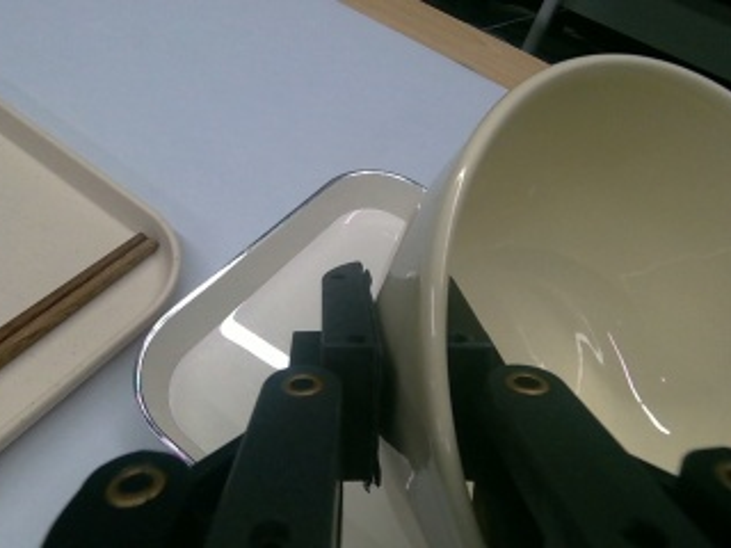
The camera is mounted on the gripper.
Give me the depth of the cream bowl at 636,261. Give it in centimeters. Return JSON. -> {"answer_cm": 16.9}
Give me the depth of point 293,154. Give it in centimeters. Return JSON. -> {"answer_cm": 25.2}
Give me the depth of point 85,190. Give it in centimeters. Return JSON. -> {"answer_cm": 20.3}
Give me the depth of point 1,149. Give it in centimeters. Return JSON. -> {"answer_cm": 21.1}
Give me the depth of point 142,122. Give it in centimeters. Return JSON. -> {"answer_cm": 24.4}
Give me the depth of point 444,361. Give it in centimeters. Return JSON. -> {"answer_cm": 7.5}
